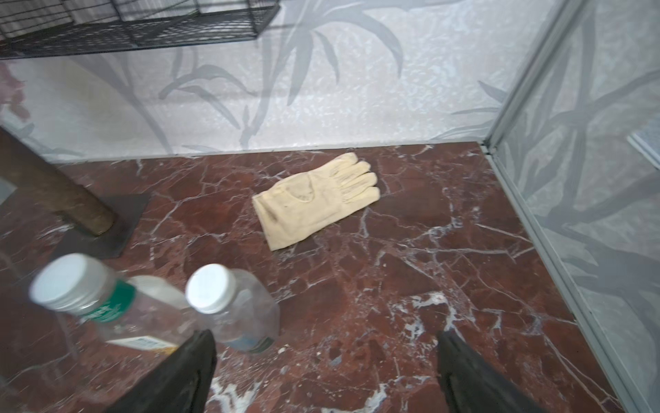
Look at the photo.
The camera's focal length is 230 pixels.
> the depth at the pale glove? I need it in centimeters. Answer in JSON.
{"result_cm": 46.8}
> the depth at the white cap at (x=211, y=283)? I need it in centimeters. Answer in JSON.
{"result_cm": 21.8}
> the depth at the bottle at (x=232, y=300)? I need it in centimeters. Answer in JSON.
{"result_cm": 22.4}
> Give the lateral move that would center the gripper on the bottle at (x=232, y=300). I need it in centimeters. Answer in JSON. Positive means right.
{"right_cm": -8.8}
> Gripper needs to go left or right to reach the white cap at (x=211, y=283)? Answer in JSON.
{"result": "left"}
> Left or right: where is the pale glove relative to the jaws? Answer in JSON.
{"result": "left"}
